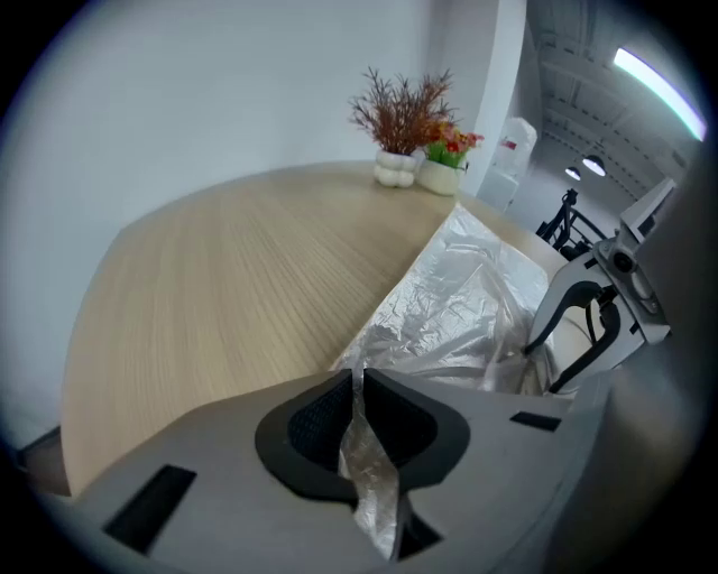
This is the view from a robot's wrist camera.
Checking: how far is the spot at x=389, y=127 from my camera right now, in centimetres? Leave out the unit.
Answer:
28.2
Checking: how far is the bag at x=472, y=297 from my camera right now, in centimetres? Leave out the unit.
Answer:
15.9
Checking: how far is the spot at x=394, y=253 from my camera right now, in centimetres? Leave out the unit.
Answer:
20.3
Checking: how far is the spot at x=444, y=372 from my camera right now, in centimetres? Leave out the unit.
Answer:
12.1
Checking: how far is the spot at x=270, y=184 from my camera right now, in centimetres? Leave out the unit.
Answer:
36.7
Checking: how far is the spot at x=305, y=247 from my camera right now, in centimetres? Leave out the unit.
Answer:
19.9
